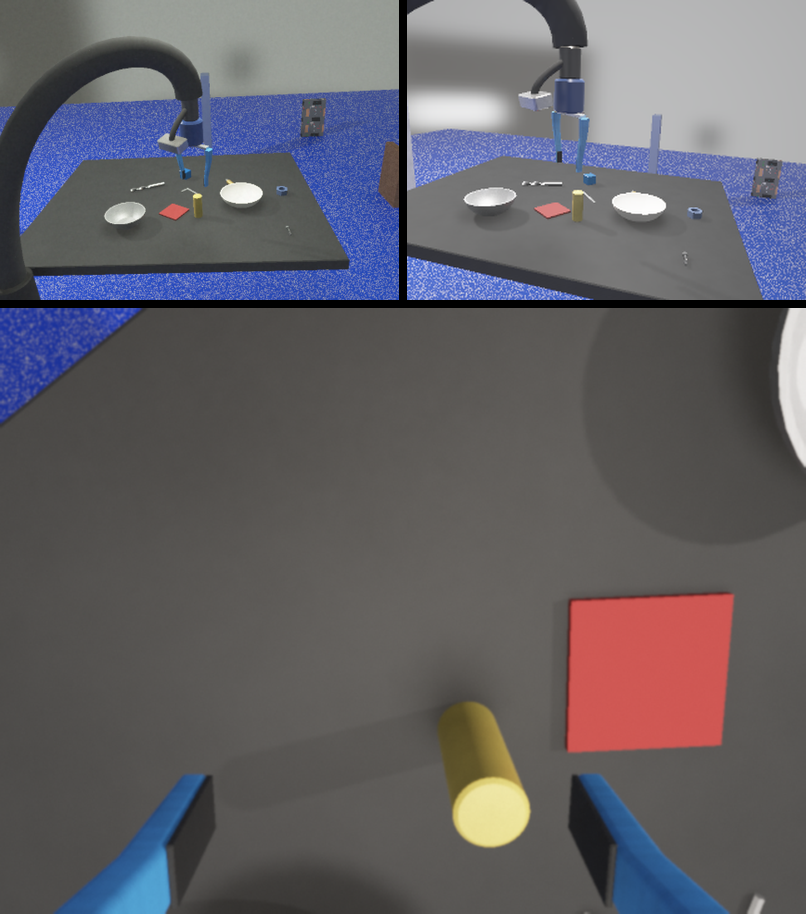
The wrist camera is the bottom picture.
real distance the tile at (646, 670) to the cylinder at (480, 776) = 9.8 centimetres
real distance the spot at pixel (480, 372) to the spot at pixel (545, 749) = 15.5 centimetres
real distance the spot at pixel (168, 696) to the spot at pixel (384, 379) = 15.2 centimetres
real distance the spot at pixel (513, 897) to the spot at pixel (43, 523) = 25.3 centimetres
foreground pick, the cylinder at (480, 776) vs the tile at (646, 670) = the cylinder
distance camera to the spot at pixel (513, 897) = 30.3 centimetres
